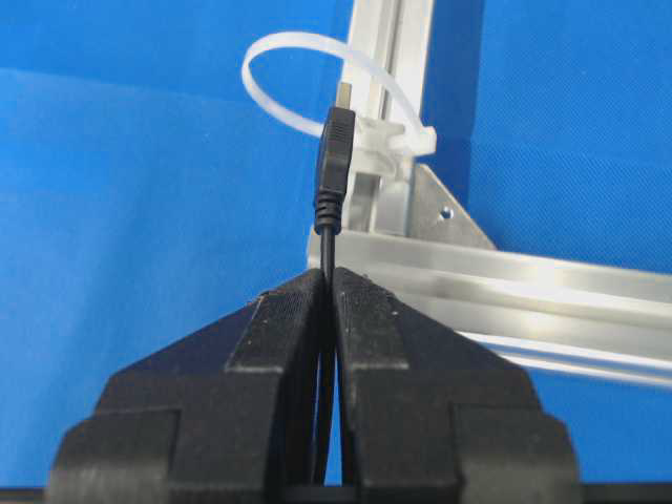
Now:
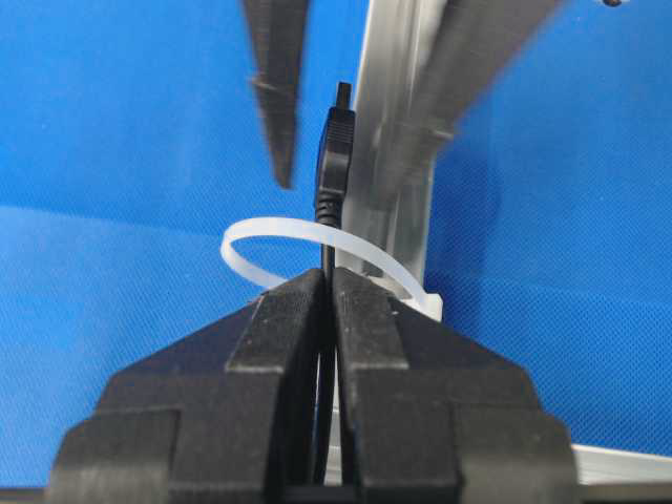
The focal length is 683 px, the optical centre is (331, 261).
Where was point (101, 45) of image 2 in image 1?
out of view
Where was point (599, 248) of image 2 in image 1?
[581, 113]
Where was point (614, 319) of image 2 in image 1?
[593, 174]
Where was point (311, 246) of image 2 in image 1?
[315, 109]
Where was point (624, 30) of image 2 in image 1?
out of view
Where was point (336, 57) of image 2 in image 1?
out of view
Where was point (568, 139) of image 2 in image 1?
[555, 18]
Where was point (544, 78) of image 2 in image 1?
out of view
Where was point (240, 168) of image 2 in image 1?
hidden
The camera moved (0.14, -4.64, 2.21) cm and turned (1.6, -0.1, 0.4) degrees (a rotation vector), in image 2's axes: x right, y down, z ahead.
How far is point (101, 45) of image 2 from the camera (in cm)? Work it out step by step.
Same point in image 1: out of view, so can't triangulate
Depth by eye ≈ 28.4 cm
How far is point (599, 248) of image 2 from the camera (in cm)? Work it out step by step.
Same point in image 1: (581, 113)
Lens distortion: small
Corrected for the turn = (581, 113) rotated by (-1.6, 0.1, -0.4) degrees = (580, 131)
Disparity in y = 131 - 248 = -117 px
Pixels from centre = 131 - 261 = -130 px
Depth = (focal length · move down - pixels from centre · move ahead) / disparity = (683 · (-4.64) - (-130) · 2.21) / (-117) = (-3169.12 - (-287.3)) / (-117) = -2881.82 / (-117) = 24.6 cm
